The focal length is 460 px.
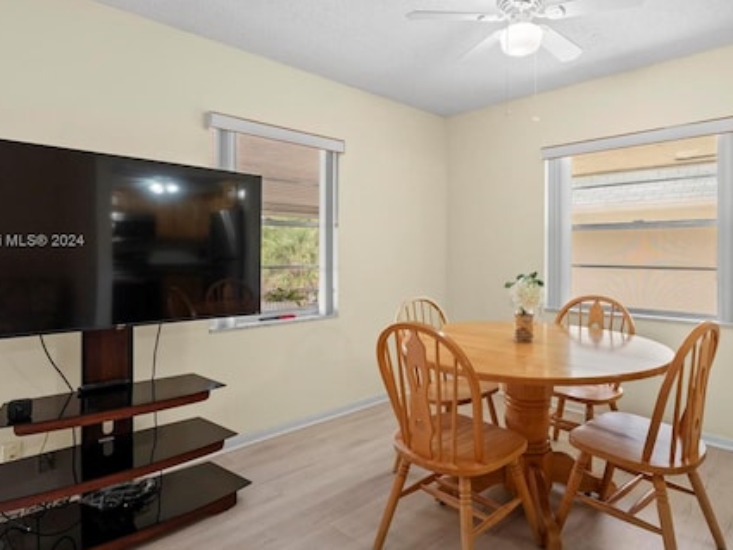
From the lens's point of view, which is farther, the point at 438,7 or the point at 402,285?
the point at 402,285

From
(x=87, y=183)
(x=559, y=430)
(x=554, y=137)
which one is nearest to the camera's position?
(x=87, y=183)

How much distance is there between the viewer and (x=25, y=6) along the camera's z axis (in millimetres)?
2327

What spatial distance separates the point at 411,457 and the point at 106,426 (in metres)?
1.54

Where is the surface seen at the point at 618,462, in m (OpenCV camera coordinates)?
(0.96, 0.71, 1.70)

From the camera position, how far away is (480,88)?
11.6 feet

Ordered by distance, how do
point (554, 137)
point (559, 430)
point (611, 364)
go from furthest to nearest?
point (554, 137)
point (559, 430)
point (611, 364)

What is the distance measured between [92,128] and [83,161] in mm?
519

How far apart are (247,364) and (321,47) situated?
83.1 inches

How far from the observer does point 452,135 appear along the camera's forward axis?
171 inches

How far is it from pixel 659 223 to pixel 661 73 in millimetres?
1044

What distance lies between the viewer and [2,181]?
1.99m

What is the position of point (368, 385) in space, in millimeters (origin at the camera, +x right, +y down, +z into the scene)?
(38, 885, 3841)

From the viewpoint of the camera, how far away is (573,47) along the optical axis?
2.14m

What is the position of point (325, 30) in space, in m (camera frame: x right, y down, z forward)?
(-0.24, -1.46, 2.68)

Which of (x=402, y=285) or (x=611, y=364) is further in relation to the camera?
(x=402, y=285)

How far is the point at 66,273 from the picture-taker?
2132mm

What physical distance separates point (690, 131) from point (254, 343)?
3.22 metres

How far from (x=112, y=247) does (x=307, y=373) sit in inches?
65.5

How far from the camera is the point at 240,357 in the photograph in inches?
122

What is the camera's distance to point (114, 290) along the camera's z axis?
2.24 meters

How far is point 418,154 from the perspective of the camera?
4.15 m
